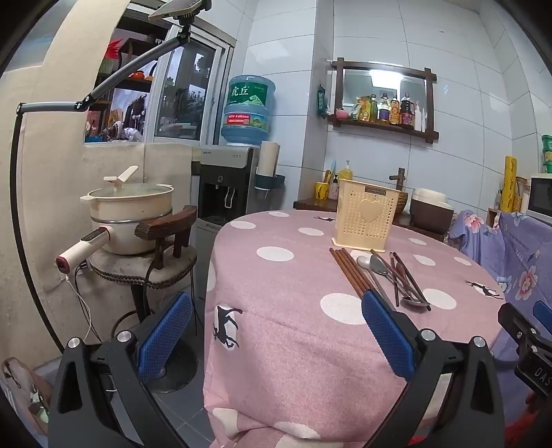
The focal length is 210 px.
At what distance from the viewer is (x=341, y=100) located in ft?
4.029

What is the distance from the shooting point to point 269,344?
19.8 cm

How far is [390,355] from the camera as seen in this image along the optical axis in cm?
6.9

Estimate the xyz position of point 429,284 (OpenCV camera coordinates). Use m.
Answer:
(0.289, 0.101, 0.314)

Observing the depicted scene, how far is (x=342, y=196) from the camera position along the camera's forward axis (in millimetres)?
449

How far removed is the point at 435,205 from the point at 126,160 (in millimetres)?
1348

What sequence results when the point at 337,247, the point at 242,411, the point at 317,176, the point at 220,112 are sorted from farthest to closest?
the point at 317,176 → the point at 220,112 → the point at 337,247 → the point at 242,411

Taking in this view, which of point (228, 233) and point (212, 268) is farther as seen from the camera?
point (228, 233)

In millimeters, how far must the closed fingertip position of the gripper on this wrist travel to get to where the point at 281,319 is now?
112

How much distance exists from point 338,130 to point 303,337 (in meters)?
1.441

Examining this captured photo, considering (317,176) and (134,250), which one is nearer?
(134,250)

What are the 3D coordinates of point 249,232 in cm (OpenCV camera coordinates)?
(-6.5, 0.4, 50.6)

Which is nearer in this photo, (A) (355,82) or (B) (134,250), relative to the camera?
(B) (134,250)

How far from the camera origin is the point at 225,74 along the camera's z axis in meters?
1.024

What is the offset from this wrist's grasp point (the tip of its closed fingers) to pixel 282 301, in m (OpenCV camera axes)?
(0.008, 0.054, 0.126)

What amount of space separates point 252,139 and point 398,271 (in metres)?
0.931

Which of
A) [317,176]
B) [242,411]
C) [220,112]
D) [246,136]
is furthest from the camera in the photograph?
[317,176]

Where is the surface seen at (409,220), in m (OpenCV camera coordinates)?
(0.705, -0.057, 0.963)

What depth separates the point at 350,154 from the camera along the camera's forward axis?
1319 mm

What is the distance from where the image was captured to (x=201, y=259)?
3.886ft

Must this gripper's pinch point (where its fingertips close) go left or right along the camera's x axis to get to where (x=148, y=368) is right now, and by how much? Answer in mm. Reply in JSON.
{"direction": "left", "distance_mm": 48}

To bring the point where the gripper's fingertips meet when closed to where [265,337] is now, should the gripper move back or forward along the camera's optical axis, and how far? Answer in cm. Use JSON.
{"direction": "forward", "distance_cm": 7.4}

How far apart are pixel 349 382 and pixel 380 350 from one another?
0.049m

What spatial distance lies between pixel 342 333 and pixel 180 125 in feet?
3.922

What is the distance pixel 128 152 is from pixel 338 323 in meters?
0.958

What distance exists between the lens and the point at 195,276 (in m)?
1.246

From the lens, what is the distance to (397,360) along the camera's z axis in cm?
6.2
